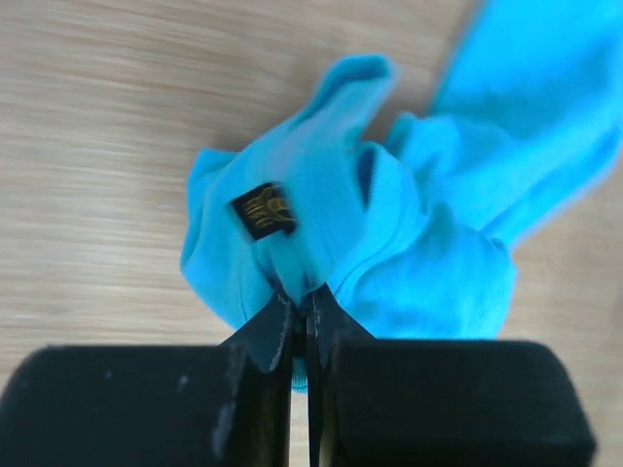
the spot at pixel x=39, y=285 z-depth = 9.3 inches
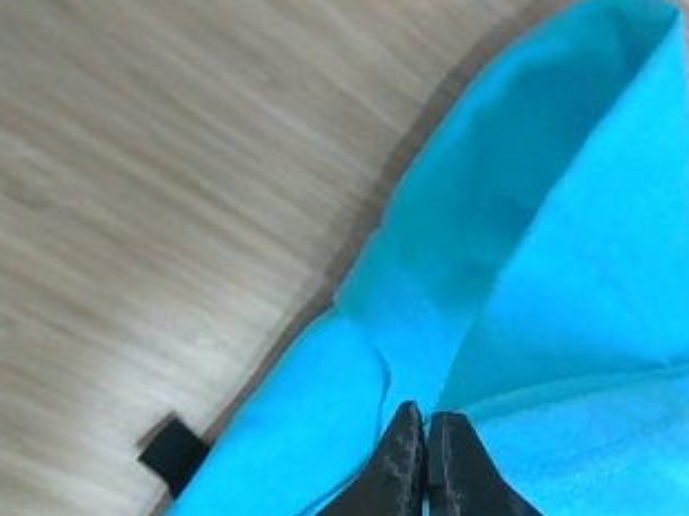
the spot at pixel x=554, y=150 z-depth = 9.8 inches
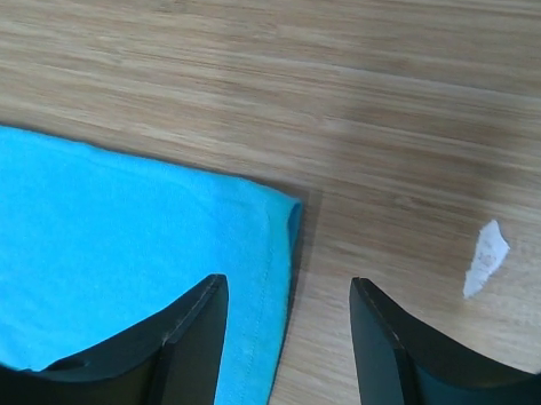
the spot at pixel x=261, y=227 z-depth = 7.3 inches
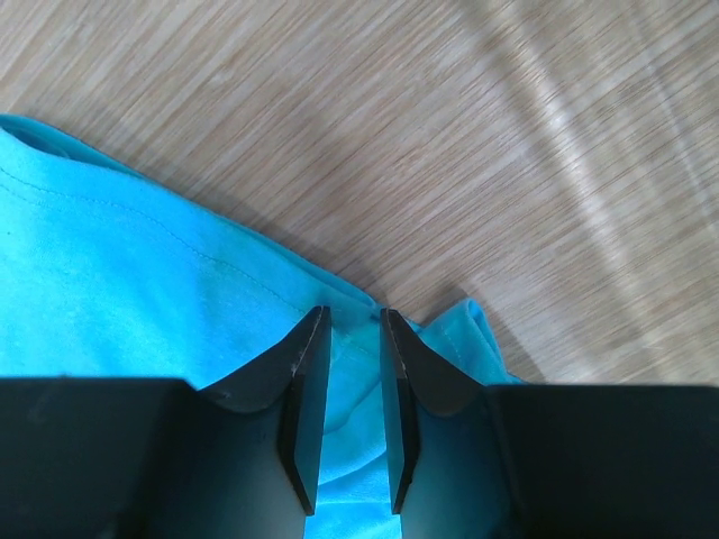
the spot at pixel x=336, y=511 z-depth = 7.2 inches
